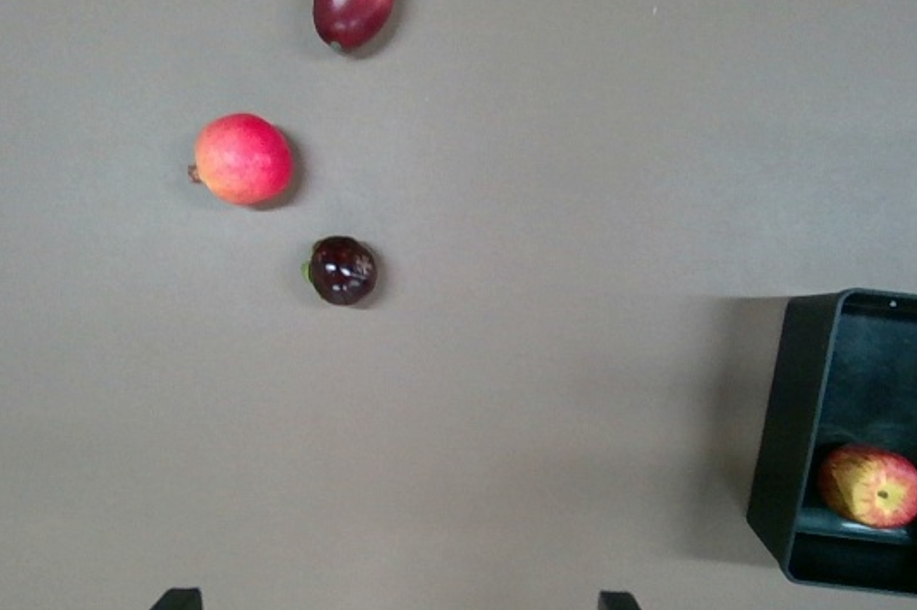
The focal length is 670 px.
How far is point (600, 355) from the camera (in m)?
0.622
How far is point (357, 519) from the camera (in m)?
0.658
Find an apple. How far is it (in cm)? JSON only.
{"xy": [871, 485], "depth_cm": 56.9}
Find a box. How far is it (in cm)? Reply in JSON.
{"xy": [862, 373], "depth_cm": 61.2}
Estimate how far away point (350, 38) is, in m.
0.555
